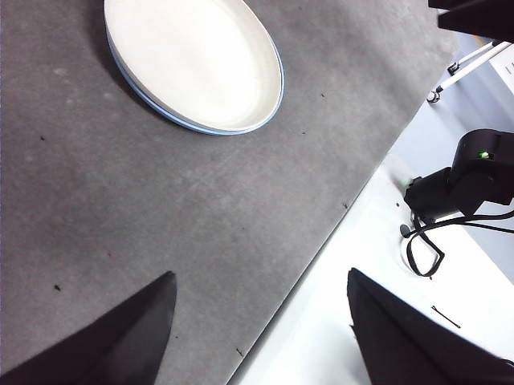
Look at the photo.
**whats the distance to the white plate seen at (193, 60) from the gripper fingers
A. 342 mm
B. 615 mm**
A. 342 mm

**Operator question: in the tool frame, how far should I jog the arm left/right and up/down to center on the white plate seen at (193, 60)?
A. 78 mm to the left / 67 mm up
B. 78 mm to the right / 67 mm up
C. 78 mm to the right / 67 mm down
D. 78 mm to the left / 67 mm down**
A. 78 mm to the left / 67 mm up

